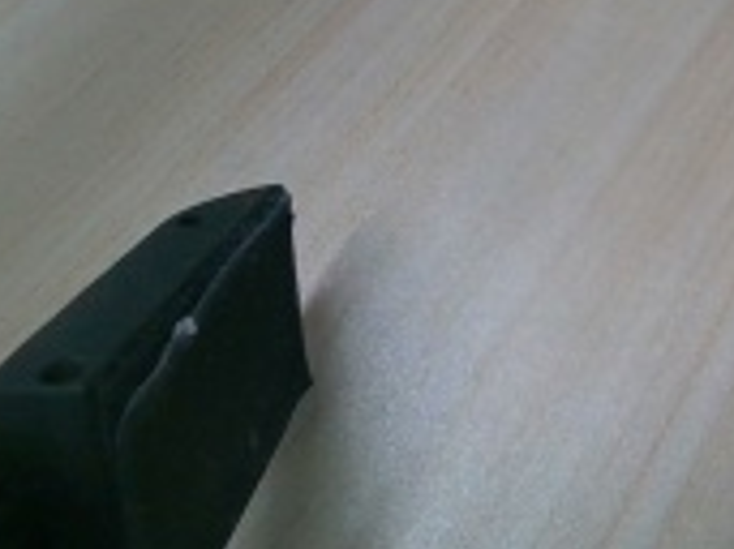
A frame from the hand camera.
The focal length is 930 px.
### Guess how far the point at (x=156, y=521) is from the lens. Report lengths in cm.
7.2 centimetres

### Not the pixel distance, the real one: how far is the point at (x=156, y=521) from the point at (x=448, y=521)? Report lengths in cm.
3.6 centimetres

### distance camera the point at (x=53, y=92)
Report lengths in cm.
12.9 centimetres

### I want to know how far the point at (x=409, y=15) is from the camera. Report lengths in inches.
4.9 inches

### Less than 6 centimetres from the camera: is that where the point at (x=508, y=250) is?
Nope

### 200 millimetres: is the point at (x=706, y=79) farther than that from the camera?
Nope

